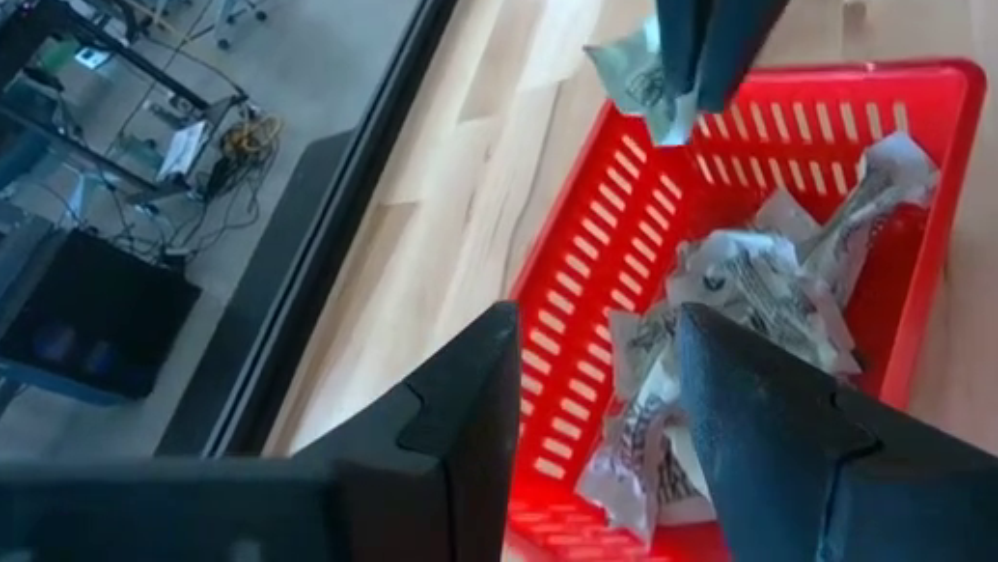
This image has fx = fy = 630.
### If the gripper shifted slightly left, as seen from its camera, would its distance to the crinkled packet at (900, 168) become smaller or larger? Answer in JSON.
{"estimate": "larger"}

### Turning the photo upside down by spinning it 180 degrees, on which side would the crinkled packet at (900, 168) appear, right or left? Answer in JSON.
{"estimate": "left"}

